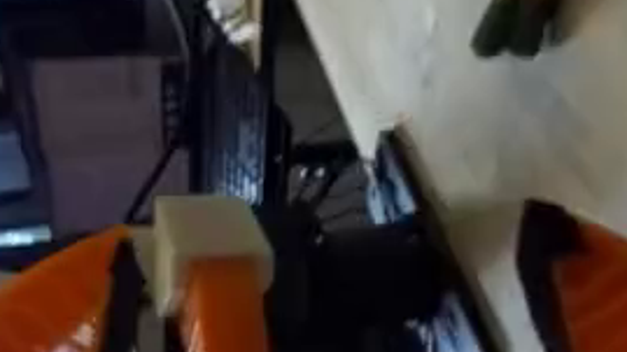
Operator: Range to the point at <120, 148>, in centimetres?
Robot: That's 138 cm.
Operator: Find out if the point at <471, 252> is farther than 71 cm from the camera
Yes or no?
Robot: no
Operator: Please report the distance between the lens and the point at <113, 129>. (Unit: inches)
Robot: Close to 54 in.
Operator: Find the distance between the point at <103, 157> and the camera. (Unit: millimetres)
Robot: The camera is 1389 mm from the point at <103, 157>.
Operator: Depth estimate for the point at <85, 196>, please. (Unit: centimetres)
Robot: Roughly 142 cm.
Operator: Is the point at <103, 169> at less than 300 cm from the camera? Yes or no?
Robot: yes
